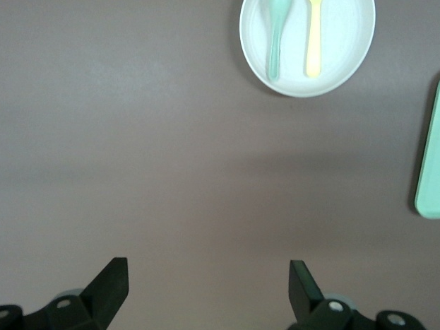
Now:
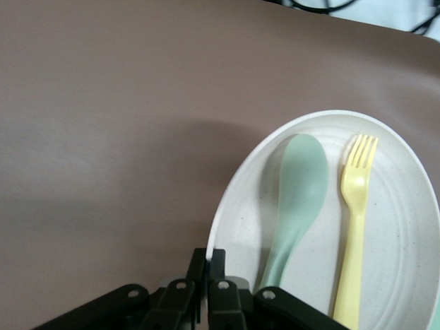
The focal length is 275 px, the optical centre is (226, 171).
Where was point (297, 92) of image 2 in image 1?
out of view
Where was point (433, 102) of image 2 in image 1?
out of view
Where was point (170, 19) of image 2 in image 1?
out of view
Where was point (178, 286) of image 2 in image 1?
on the gripper
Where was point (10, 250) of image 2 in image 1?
[194, 95]
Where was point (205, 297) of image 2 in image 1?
on the gripper
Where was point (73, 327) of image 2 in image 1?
on the gripper
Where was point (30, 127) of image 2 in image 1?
[191, 11]
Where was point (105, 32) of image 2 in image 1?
out of view
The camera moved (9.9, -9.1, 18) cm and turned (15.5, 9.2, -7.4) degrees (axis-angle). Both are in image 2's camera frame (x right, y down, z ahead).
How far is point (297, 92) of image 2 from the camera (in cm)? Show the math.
In image 1: out of view, so can't triangulate
Depth ≈ 31.5 cm
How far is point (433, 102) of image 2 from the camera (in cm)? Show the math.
In image 1: out of view, so can't triangulate
Depth ≈ 34.3 cm
